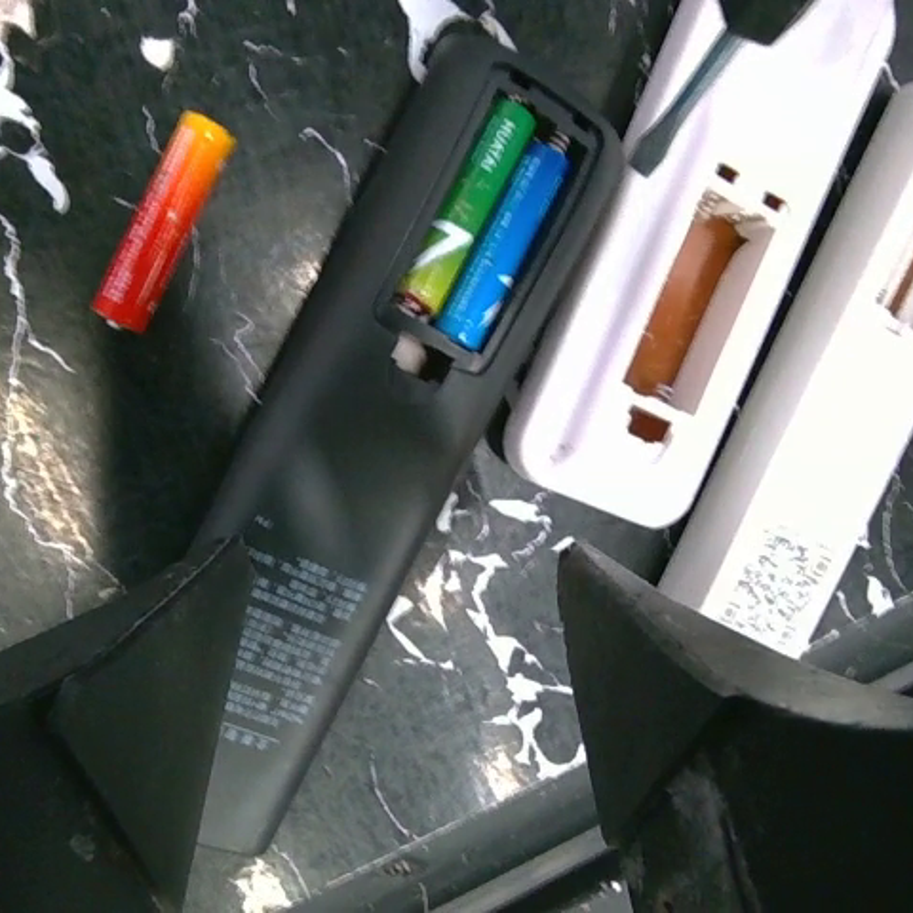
(1) After flipping this image so top swaps with bottom, is the red-orange battery at pixel (x=200, y=147) on the right or left?
Solution: Left
(2) If this photo were flipped left-to-right, would the blue battery at pixel (x=478, y=295) appear to the left or right of the red-orange battery at pixel (x=200, y=147)?
Solution: Left
